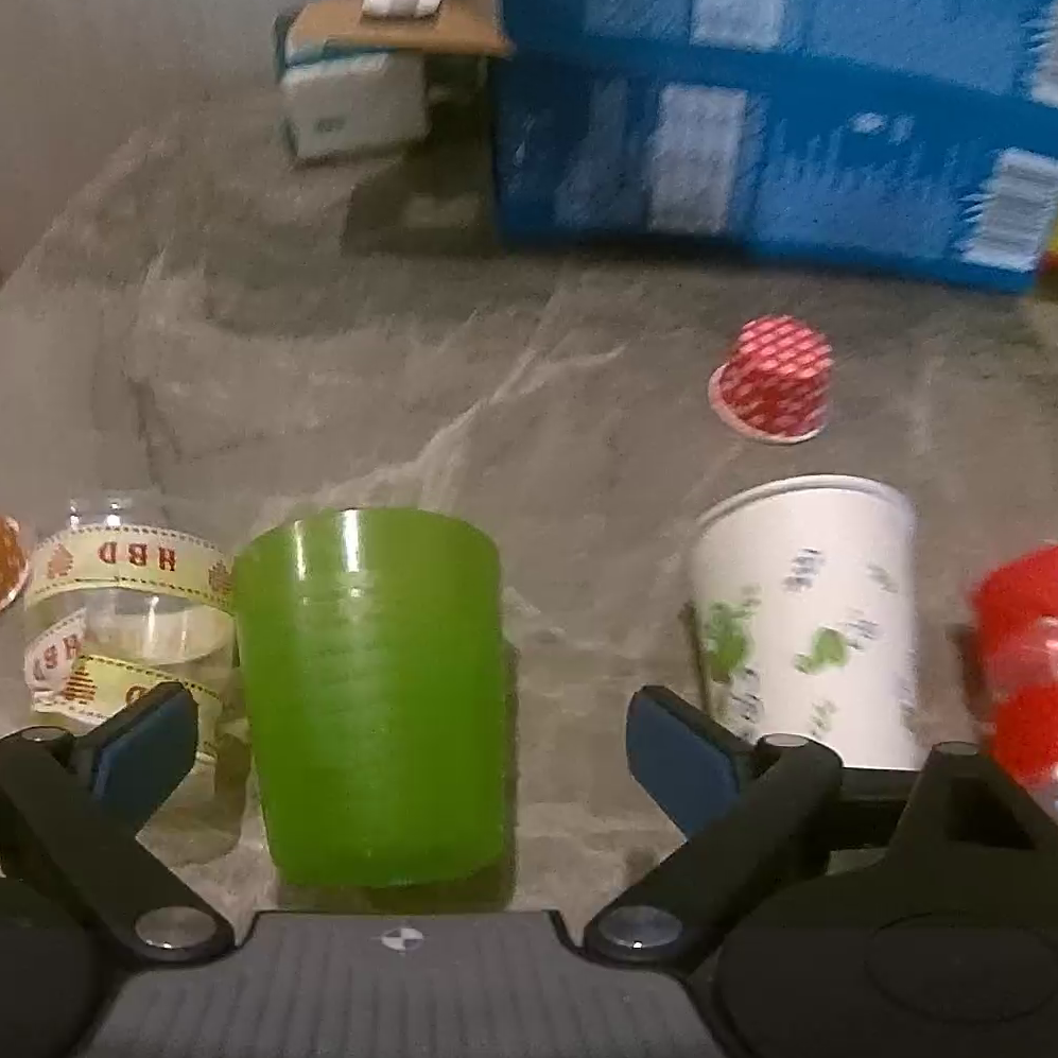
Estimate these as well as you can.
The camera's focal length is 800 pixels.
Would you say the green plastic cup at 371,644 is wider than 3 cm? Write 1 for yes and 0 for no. 1
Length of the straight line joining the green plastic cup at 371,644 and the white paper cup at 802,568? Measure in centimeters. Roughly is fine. Just about 11 cm.
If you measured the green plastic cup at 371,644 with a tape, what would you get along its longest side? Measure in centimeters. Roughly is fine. 9 cm end to end.
